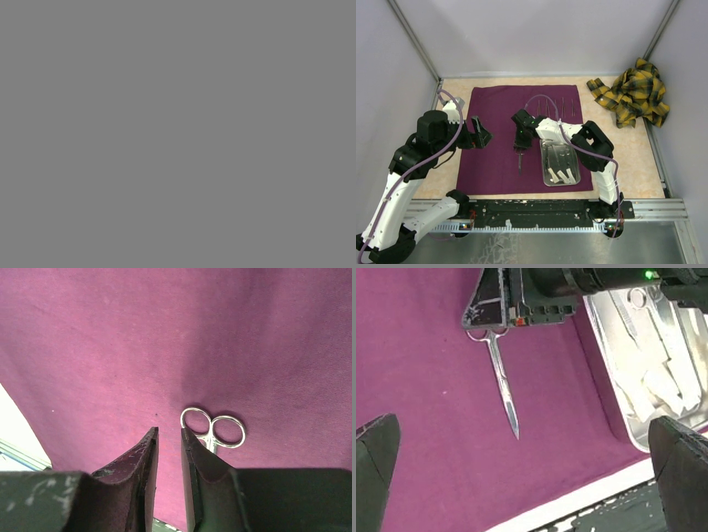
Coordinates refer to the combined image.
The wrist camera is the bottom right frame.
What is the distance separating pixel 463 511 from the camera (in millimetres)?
440

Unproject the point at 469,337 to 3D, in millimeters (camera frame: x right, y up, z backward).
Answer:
(-65, 66, -448)

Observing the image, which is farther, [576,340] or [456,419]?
[576,340]

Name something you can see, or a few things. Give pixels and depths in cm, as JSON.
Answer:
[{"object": "thin steel scissors", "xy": [498, 366], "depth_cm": 45.9}]

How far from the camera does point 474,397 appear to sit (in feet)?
1.472

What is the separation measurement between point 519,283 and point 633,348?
230mm

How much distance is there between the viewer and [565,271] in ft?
1.055

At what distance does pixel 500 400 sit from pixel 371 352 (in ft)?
0.454

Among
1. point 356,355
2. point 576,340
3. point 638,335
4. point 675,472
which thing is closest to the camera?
point 675,472

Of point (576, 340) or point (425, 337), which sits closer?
point (425, 337)

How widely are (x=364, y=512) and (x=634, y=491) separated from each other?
0.442 m

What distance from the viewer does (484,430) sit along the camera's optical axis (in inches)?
17.78

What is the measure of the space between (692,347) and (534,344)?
21.6 cm

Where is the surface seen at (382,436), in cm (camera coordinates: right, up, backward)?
(-4.6, -1.1, -13.3)

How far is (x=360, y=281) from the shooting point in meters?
0.408

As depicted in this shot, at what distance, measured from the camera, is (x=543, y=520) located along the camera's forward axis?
47.6 centimetres

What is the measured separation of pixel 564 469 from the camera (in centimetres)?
48.4

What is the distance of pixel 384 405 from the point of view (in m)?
0.414
